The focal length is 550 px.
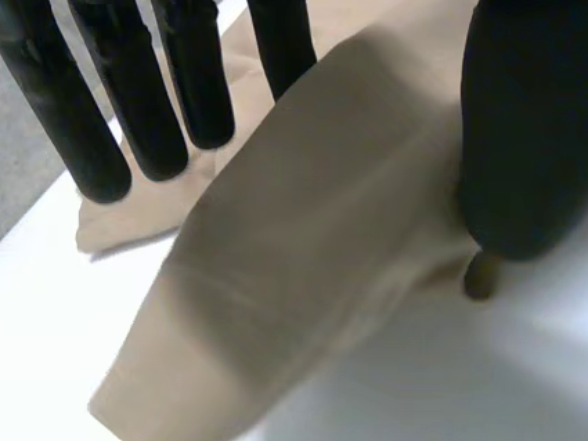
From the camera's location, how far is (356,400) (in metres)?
0.198

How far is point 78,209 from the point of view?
1.777 ft

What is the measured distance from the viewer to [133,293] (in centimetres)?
34.7

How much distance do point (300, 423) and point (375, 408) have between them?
0.030 m

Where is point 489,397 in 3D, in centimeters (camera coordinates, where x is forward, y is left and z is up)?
(17.9, -6.3, -5.8)

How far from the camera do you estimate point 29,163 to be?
0.669 metres

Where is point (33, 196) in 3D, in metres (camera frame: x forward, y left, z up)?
(0.676, 0.332, 0.030)

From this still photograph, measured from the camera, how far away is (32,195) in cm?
67.5

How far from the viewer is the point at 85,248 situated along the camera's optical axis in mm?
440

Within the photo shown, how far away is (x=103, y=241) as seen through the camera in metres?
0.427

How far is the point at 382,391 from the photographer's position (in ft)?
0.642

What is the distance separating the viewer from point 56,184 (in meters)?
0.674

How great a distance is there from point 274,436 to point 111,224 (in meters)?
0.283

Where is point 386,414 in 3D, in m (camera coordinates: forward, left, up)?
(0.189, -0.032, -0.068)
